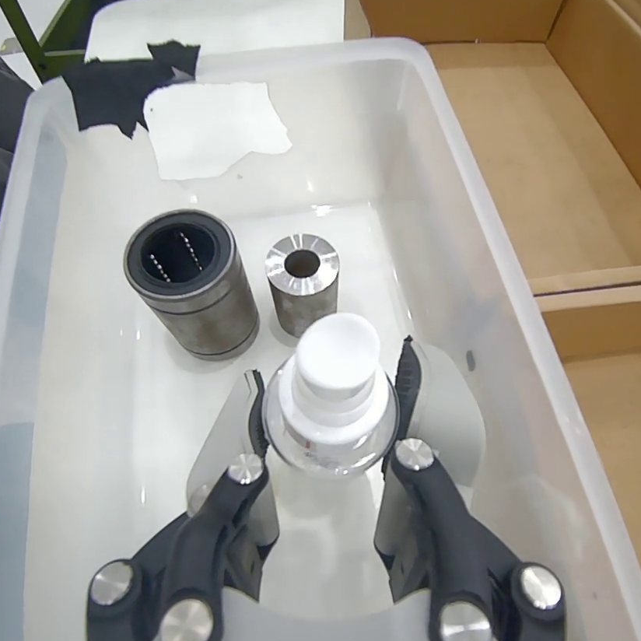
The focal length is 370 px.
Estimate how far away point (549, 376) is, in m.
0.121
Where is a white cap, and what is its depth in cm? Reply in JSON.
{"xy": [334, 383], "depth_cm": 8.0}
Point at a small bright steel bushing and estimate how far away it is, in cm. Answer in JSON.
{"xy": [302, 285], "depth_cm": 18.6}
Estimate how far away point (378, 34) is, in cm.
32.1
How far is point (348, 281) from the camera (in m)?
0.247
